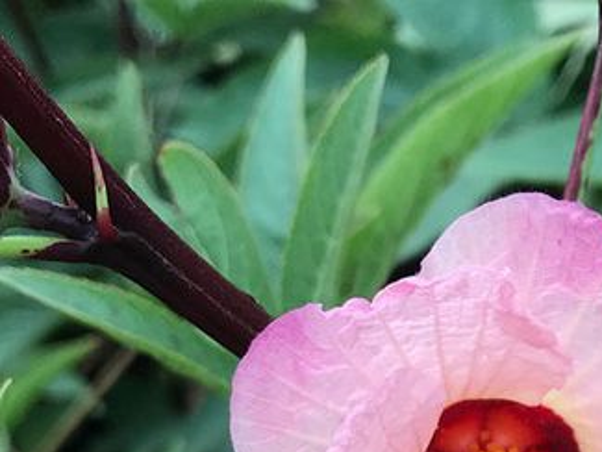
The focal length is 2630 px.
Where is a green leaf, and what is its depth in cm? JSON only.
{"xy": [436, 154], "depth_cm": 52.9}
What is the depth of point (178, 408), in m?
0.740
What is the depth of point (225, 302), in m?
0.408
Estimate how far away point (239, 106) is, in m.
0.708
